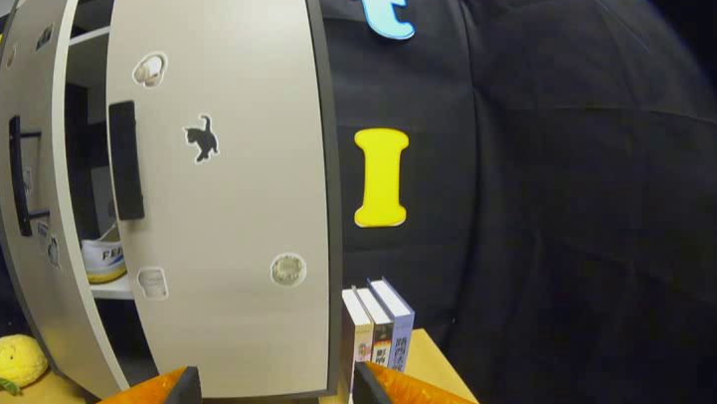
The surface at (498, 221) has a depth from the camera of 92.4 cm.
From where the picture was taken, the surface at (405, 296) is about 97.1 cm away.
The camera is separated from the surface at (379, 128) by 88.1 cm.
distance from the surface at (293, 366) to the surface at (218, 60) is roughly 45.7 cm
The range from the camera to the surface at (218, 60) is 29.5 cm.
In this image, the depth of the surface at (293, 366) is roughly 38.4 cm.
